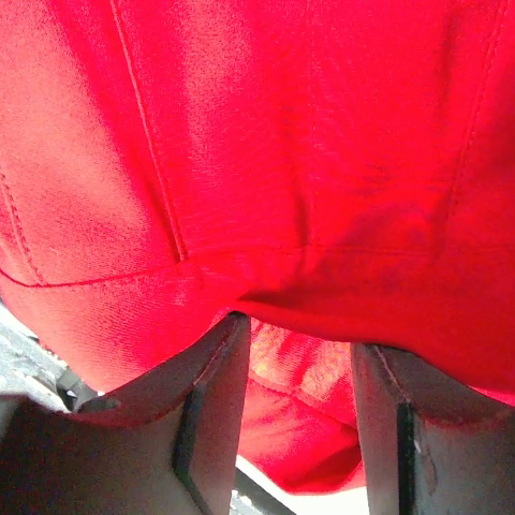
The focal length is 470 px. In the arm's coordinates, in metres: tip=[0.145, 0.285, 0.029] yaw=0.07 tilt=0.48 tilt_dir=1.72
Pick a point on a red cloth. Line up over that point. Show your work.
Red cloth: pixel (450, 179)
Where the gripper would land: (297, 319)
Error right in the picture ≈ 0.043 m
Error up in the picture ≈ 0.046 m
Picture right, in the arm's axes = (cos(yaw), sin(yaw)) = (cos(0.07), sin(0.07)) = (0.998, 0.070)
Picture up, in the arm's axes = (-sin(yaw), cos(yaw)) = (-0.070, 0.998)
Move = error right * picture right + error up * picture up = 0.043 * (0.998, 0.070) + 0.046 * (-0.070, 0.998) = (0.040, 0.049) m
New position = tip + move = (0.145, 0.285) + (0.040, 0.049) = (0.185, 0.334) m
Distance to move = sqrt(0.040^2 + 0.049^2) = 0.063 m
Already lined up (within 0.02 m)? 0.063 >= 0.02, so no
